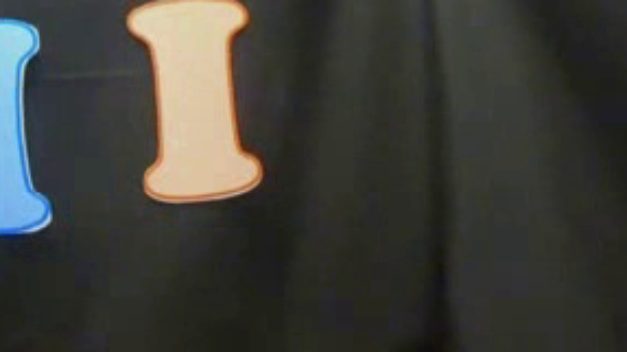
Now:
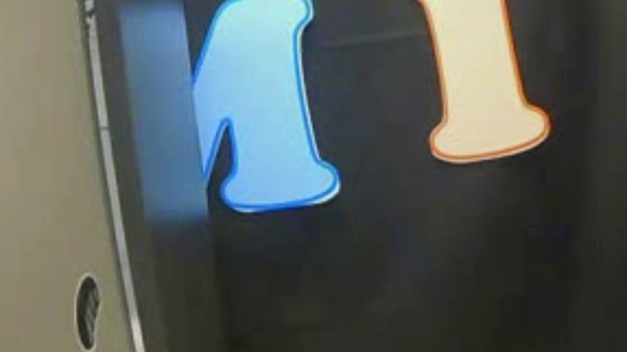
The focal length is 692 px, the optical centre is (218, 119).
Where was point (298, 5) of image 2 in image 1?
[25, 37]
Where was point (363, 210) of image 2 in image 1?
[73, 242]
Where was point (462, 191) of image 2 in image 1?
[174, 229]
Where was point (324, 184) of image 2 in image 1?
[36, 214]
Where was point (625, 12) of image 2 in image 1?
[349, 67]
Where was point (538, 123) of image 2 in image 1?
[251, 170]
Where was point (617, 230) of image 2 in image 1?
[324, 274]
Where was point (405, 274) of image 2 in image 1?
[111, 306]
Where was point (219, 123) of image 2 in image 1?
out of view
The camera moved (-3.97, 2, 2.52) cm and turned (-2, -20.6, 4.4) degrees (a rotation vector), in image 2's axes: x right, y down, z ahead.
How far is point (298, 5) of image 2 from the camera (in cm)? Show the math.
In image 1: (25, 37)
Lens distortion: too large to triangulate
Depth by eye: about 83.3 cm
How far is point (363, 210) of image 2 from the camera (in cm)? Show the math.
In image 1: (73, 242)
Lens distortion: too large to triangulate
Depth by eye: about 81.3 cm
